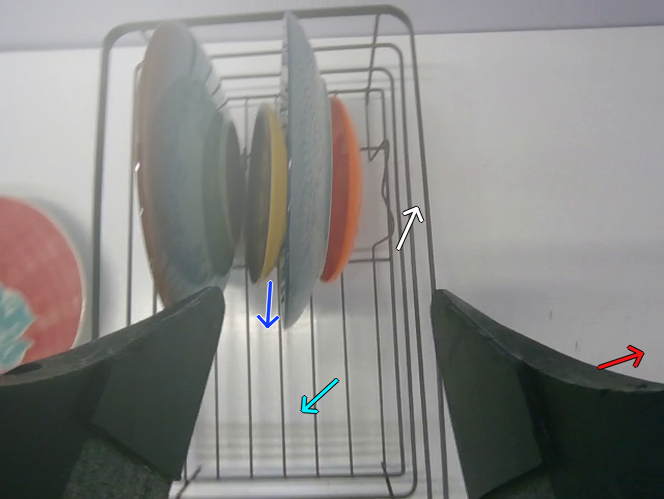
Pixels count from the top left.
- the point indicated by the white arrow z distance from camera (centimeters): 40.6
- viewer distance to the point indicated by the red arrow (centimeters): 37.9
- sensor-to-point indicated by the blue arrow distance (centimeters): 39.6
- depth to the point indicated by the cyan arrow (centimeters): 38.5
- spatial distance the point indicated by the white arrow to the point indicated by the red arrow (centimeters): 25.1
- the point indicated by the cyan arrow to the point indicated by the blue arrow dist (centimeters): 8.6
